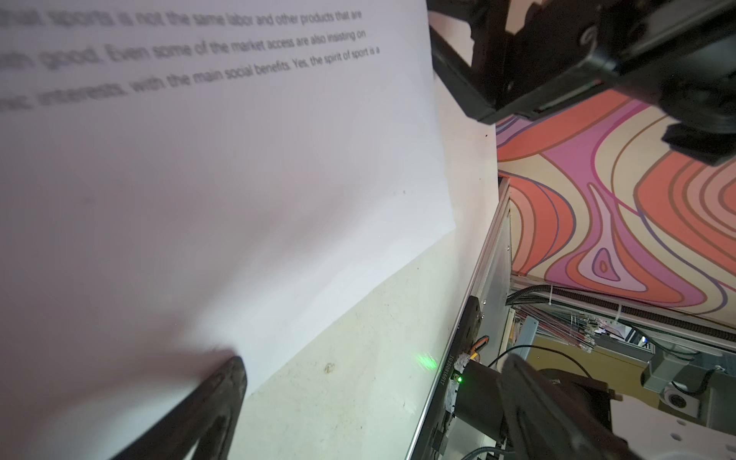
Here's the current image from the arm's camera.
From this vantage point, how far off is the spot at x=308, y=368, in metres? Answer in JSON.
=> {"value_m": 0.126}
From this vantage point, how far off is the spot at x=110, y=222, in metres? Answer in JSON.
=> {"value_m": 0.063}
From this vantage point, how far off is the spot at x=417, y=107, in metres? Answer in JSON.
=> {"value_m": 0.162}
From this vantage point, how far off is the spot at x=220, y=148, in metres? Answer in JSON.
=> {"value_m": 0.080}
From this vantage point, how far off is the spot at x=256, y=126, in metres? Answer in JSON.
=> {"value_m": 0.087}
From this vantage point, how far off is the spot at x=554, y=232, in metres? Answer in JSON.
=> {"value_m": 0.470}
